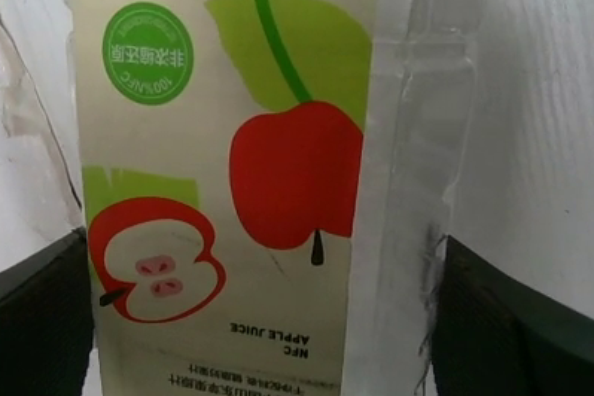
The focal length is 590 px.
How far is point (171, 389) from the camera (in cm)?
12.2
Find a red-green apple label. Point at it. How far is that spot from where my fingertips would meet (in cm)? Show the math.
Where the fingertips would meet: pixel (265, 236), depth: about 14.9 cm
Red-green apple label: pixel (238, 192), depth: about 10.8 cm
Forward = object depth - fingertip depth = 10.8 - 14.9 = -4.1 cm
Right of the fingertips: about -0.3 cm
Down from the fingertips: about -1.3 cm
Distance = sqrt(forward^2 + right^2 + down^2) = sqrt((-4.1)^2 + (-0.3)^2 + (-1.3)^2) = 4.3 cm
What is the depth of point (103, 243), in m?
0.116
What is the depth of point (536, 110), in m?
0.157
